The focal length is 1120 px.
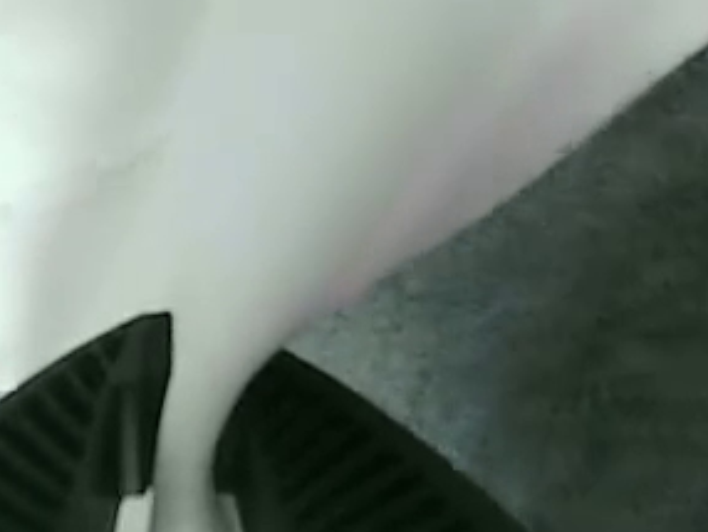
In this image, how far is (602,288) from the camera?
0.194 meters

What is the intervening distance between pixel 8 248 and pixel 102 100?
0.095 ft

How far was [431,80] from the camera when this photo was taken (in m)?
0.159

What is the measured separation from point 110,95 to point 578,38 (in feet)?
0.227

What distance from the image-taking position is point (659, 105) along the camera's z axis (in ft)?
0.591

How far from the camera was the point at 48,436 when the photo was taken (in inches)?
4.27

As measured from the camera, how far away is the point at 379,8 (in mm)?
155

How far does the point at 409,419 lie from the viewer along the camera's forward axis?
205 mm

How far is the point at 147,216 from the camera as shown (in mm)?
170

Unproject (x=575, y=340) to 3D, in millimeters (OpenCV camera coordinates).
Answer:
(38, 12, 198)

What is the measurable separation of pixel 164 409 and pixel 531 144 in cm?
7.5

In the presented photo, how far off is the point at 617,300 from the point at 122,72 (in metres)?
0.092

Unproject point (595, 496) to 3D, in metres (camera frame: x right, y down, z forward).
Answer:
(0.043, 0.041, 0.210)

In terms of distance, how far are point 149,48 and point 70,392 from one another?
6.5 cm

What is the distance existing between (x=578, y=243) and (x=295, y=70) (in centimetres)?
6.1

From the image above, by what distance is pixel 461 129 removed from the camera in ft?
0.538

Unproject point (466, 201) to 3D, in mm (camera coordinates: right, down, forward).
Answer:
(17, -10, 175)

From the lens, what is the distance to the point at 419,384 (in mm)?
202
